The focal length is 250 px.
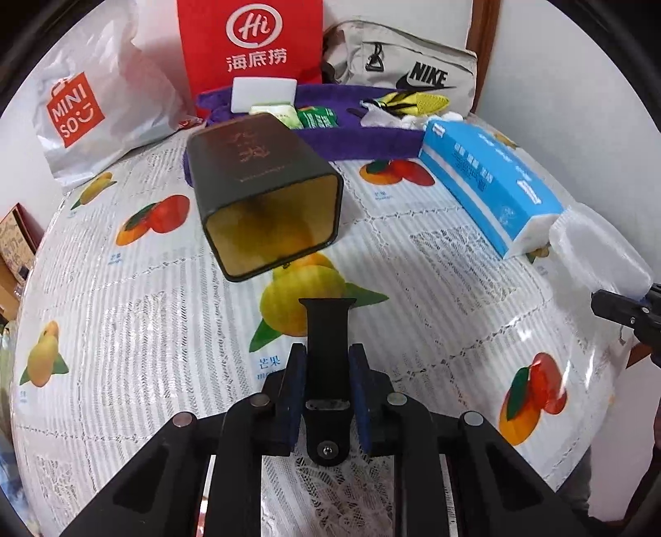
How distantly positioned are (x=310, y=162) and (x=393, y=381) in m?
0.129

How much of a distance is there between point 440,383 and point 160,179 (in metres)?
0.322

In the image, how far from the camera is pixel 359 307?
154mm

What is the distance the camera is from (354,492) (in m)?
0.096

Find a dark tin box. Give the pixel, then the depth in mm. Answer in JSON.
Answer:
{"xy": [264, 193], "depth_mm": 116}

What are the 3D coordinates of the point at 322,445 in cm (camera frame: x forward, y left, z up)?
(10.3, 0.2, -7.5)

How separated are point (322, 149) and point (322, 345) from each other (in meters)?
0.193

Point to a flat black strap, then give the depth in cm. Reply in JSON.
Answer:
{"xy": [328, 330], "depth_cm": 13.4}

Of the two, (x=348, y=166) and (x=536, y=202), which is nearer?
(x=536, y=202)

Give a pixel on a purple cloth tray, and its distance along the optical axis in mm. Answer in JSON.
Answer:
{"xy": [364, 136], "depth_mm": 226}

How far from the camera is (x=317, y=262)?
0.171 metres

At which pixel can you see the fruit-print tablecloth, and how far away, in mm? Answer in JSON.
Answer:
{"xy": [123, 330], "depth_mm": 134}

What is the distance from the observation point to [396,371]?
0.435 ft

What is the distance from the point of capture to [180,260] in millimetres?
167

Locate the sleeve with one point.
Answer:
(598,247)

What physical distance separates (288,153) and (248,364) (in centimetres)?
12.3

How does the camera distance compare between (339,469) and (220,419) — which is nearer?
(220,419)

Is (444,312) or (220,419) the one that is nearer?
(220,419)

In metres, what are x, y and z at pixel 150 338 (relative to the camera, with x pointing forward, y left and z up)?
(0.134, 0.114, -0.033)

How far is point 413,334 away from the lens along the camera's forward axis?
0.145m

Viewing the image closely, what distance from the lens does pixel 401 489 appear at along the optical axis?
0.045m

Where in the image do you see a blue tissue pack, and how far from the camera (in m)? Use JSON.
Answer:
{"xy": [488, 181], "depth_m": 0.172}

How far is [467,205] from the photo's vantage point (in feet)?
0.689
